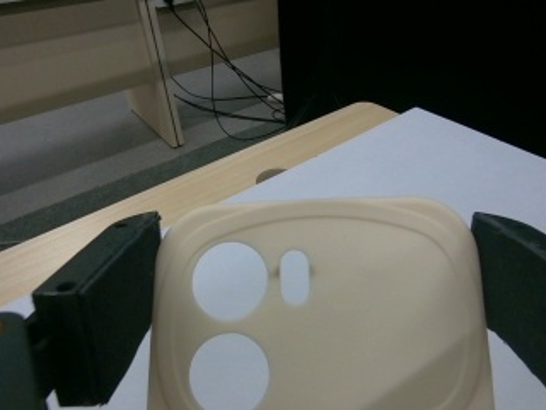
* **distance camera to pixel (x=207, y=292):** 30 cm
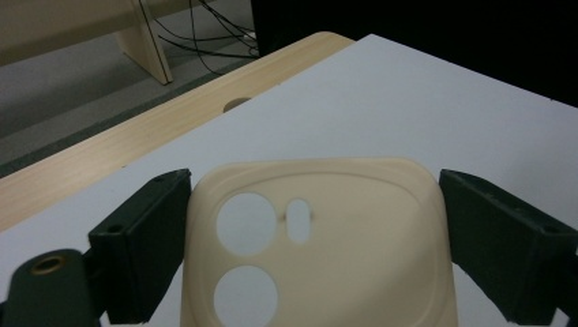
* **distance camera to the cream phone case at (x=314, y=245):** 8 cm
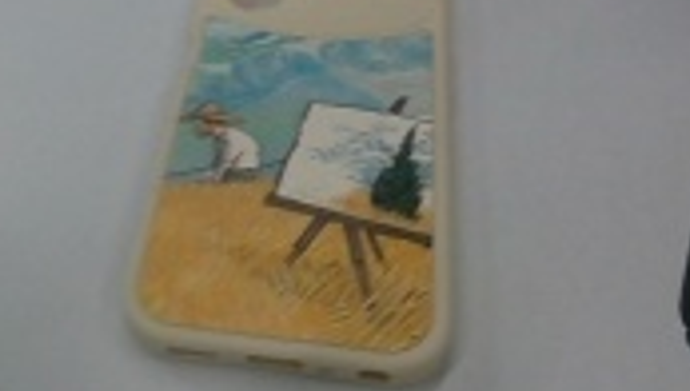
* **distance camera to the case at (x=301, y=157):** 23 cm
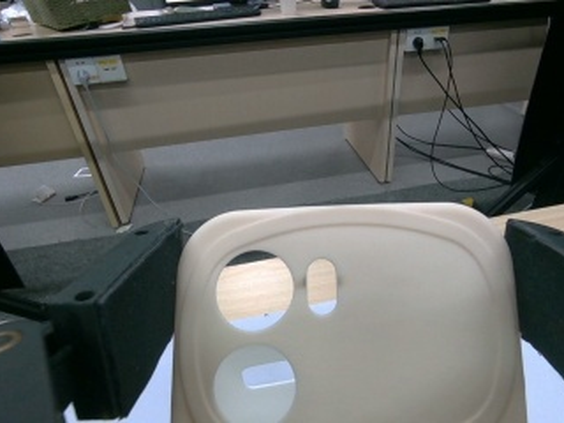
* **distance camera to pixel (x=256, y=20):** 97 cm
